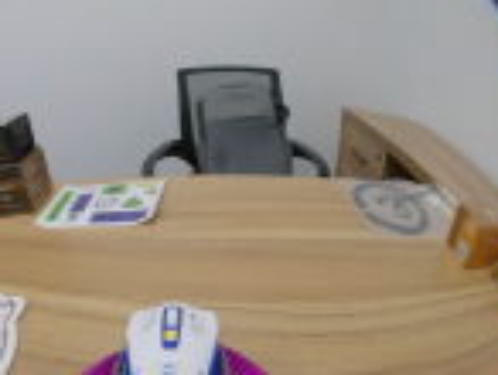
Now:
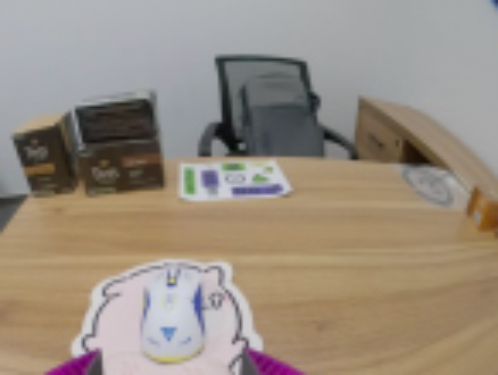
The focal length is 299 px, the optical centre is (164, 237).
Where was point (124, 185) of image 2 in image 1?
[1, 209]
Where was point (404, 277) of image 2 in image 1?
[261, 355]
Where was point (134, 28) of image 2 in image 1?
[107, 44]
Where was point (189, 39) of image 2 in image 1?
[161, 52]
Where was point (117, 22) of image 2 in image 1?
[91, 37]
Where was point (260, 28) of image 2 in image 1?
[236, 38]
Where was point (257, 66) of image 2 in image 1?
[221, 77]
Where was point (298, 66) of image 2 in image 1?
[268, 75]
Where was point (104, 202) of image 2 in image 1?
out of view
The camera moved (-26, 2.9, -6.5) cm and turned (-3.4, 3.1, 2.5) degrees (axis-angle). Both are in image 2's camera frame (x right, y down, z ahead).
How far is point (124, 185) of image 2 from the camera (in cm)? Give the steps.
In image 1: (1, 209)
Lens distortion: too large to triangulate
Depth by eye: about 54.1 cm
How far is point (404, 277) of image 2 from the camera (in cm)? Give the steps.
In image 1: (261, 355)
Lens distortion: too large to triangulate
Depth by eye: about 31.1 cm
